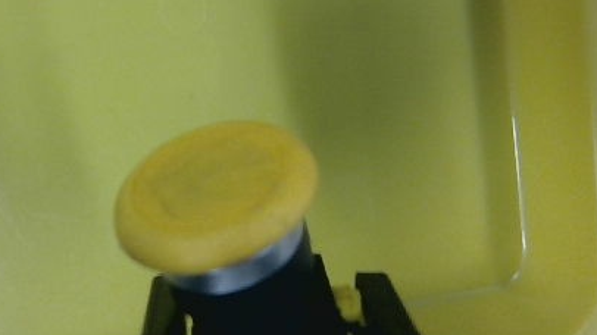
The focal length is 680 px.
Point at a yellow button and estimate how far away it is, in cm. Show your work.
Pixel: (218, 194)
Endpoints: (116, 225), (315, 167)
Apparent span = sqrt((315 - 116)^2 + (225 - 167)^2) = 207 px
Actual span ≈ 4.5 cm
Distance from the camera = focal length * actual span / apparent span = 680 * 4.5 / 207 = 14.8 cm
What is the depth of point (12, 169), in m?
0.224
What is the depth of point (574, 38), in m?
0.209
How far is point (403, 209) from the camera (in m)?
0.235
